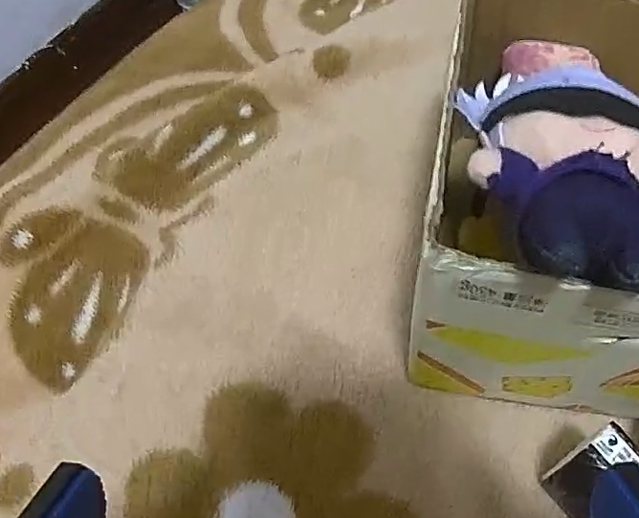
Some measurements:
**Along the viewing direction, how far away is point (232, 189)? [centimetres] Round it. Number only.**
31

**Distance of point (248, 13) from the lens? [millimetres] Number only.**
433

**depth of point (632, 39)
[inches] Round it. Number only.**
9

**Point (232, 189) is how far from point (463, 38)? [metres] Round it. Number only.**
0.16

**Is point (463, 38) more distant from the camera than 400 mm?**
Nope

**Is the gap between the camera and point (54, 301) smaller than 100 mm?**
Nope

